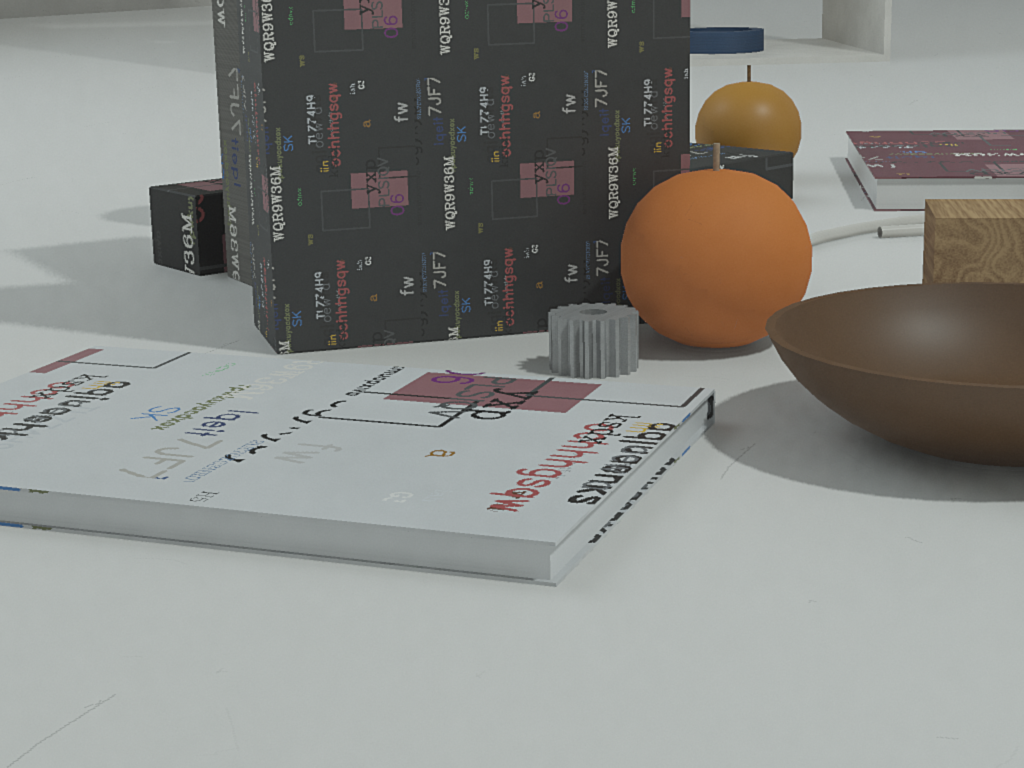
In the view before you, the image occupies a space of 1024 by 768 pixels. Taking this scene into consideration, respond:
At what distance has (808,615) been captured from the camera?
433 millimetres

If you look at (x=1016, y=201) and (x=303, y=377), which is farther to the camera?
(x=1016, y=201)

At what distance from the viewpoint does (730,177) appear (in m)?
0.68

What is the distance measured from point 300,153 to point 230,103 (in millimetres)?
152

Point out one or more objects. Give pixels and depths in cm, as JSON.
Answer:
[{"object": "book", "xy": [338, 458], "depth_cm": 52.6}]

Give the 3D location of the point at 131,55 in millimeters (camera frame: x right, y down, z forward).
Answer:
(-483, -417, 2341)

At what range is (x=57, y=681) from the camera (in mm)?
404

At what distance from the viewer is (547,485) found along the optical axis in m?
0.50

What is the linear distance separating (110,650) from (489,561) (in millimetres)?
96

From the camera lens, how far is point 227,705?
390mm

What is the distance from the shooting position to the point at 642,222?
682mm

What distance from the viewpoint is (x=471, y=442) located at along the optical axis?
1.770 feet

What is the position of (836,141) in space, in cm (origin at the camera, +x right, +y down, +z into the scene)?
(23.2, -17.4, 132.1)

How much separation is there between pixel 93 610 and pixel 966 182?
679 millimetres

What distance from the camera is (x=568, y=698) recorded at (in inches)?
15.34

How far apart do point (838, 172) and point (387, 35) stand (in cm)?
54.0

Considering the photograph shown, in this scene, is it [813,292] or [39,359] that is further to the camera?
[813,292]

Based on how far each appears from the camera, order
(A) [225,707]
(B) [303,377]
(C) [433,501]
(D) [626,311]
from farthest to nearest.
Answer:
(D) [626,311], (B) [303,377], (C) [433,501], (A) [225,707]
